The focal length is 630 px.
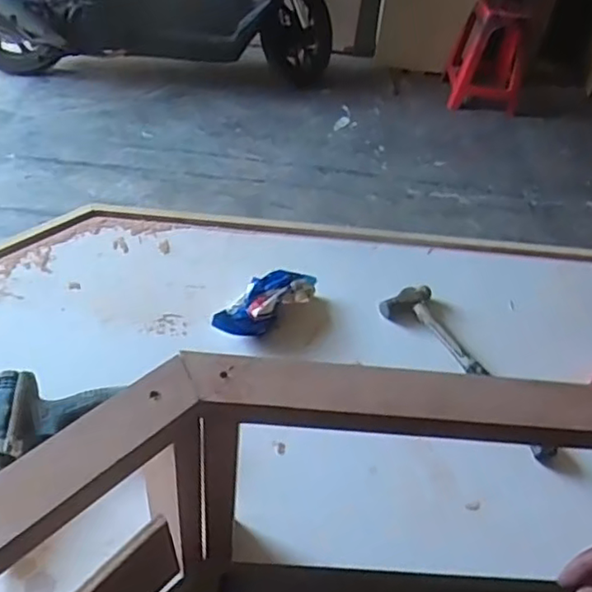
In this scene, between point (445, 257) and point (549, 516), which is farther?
point (445, 257)

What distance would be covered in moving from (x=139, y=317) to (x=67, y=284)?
13.2 centimetres

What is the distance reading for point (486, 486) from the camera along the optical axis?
754 mm

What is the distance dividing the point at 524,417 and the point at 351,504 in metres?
0.316

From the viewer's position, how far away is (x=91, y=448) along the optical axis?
433 millimetres

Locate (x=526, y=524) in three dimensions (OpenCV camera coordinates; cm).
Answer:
(27.3, 27.1, 74.6)

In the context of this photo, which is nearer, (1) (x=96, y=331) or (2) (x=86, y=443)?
(2) (x=86, y=443)

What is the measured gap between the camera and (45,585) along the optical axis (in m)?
0.639

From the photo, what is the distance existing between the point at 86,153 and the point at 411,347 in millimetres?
2182

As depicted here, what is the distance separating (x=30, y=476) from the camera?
418 millimetres

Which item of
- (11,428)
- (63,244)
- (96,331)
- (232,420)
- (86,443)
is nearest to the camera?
(86,443)

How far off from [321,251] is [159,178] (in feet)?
5.560

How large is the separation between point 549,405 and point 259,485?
1.273 ft

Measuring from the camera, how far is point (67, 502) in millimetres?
408

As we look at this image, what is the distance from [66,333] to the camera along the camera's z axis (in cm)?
86.8

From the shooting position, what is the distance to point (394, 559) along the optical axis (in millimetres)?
734

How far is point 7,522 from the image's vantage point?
389 millimetres

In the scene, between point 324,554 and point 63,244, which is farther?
point 63,244

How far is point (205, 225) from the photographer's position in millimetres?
1087

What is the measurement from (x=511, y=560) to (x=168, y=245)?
0.674 m

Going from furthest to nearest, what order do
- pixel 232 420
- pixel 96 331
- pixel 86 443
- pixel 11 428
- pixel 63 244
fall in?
1. pixel 63 244
2. pixel 96 331
3. pixel 11 428
4. pixel 232 420
5. pixel 86 443

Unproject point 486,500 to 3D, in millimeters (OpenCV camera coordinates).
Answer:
(227, 244, 752)

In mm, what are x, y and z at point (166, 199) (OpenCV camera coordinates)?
(-511, -380, 2490)
